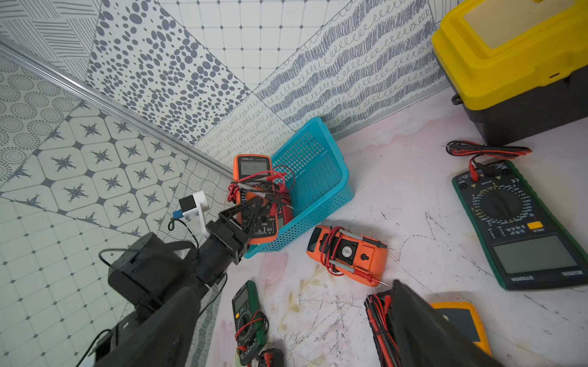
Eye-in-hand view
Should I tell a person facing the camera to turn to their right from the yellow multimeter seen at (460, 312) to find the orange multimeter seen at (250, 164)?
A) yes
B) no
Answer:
A
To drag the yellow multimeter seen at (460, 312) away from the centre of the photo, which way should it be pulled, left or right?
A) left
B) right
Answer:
B
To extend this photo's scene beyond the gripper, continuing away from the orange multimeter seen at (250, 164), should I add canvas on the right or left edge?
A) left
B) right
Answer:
B
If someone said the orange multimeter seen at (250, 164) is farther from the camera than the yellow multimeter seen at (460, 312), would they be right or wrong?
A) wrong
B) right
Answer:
B
